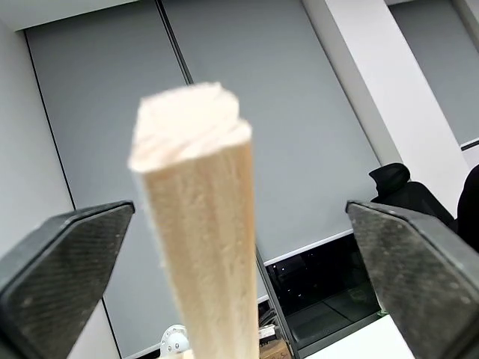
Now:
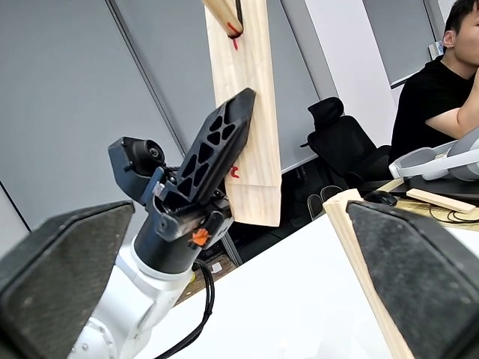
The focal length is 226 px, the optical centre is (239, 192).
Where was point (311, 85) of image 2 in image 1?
[371, 151]
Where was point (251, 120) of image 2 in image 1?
hidden
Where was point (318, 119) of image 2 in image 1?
[381, 184]
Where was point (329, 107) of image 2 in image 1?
[393, 172]
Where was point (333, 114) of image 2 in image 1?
[398, 179]
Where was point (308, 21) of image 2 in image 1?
[367, 92]
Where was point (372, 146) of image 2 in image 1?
[447, 216]
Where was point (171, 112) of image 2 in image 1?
hidden
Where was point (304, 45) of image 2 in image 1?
[361, 112]
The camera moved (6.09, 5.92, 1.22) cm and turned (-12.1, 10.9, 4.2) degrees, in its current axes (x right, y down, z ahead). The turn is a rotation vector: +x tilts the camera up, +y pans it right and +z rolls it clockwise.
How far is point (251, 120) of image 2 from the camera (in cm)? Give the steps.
Same point in image 1: hidden, so can't triangulate
Depth by eye ≈ 13.7 cm
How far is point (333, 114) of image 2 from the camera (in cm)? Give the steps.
Same point in image 1: (398, 179)
Lens distortion: small
Without the rotation = (398, 179) rotated by (12.1, -10.9, -4.2) degrees = (342, 124)
Parallax in y = 124 - 114 = 10 px
Pixels from centre = 124 - 192 = -68 px
Depth = (focal length × move down - pixels from centre × move ahead) / parallax = (226 × 5.92 - (-68) × 1.22) / 10 = (1337.92 - (-82.96)) / 10 = 1420.88 / 10 = 142.1 cm
